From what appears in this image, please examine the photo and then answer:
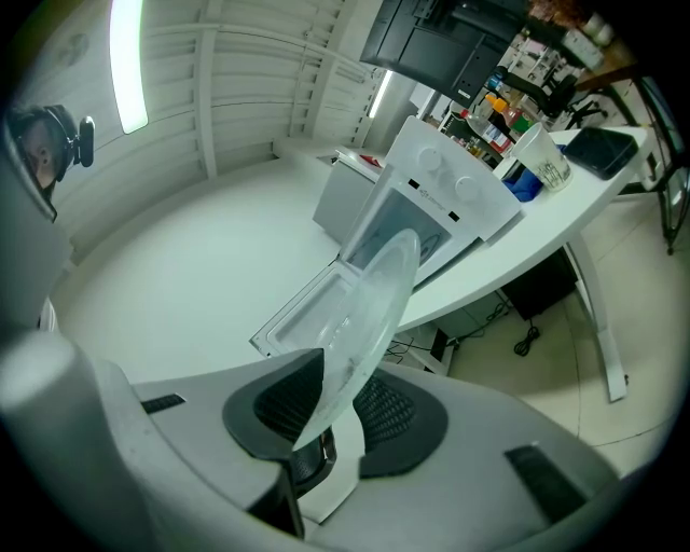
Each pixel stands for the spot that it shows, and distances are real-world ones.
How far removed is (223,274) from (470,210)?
1.149m

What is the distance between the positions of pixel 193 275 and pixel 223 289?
0.785ft

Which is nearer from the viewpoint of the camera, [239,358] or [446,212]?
[446,212]

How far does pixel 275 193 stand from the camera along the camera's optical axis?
1.404 metres

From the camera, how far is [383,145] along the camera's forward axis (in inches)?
99.73

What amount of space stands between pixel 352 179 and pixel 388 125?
251.2cm

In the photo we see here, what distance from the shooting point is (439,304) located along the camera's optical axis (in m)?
0.304

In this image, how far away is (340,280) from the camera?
518 mm

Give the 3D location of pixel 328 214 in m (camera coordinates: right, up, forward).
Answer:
(-0.118, 0.437, 1.138)

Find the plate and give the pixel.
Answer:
(363,319)

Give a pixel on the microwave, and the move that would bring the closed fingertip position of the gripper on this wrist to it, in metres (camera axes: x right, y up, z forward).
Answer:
(431, 205), offset (0.191, 0.199, 0.199)

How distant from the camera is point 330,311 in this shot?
1.509ft

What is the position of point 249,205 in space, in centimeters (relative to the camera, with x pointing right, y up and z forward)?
(-81.6, 59.4, 122.9)

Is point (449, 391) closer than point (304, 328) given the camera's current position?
Yes

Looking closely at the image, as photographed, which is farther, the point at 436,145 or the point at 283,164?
the point at 283,164

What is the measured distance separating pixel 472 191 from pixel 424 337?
1027mm

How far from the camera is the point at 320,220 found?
47.32 inches

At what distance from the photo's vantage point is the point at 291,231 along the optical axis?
1.201 metres

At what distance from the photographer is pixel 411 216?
23.03 inches
